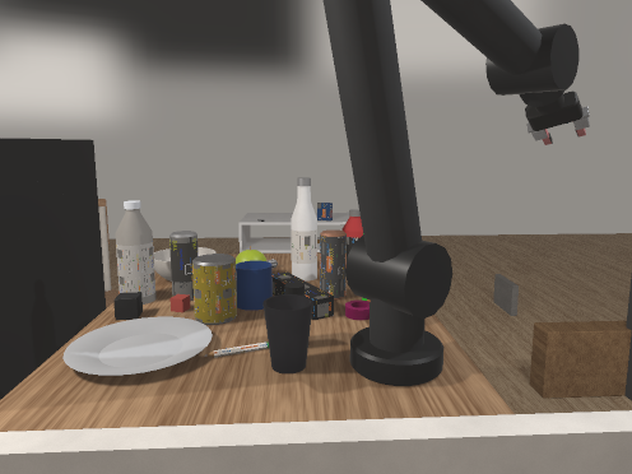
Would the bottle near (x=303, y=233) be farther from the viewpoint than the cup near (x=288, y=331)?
yes
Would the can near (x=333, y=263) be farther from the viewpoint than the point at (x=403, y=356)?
yes
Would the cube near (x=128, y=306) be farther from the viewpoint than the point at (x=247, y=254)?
no
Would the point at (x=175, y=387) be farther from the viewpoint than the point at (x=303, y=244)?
no
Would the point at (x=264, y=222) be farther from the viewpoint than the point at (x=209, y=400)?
yes
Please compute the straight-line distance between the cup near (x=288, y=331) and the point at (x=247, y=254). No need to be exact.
45 centimeters
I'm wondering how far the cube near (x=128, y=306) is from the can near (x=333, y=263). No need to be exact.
38 centimeters
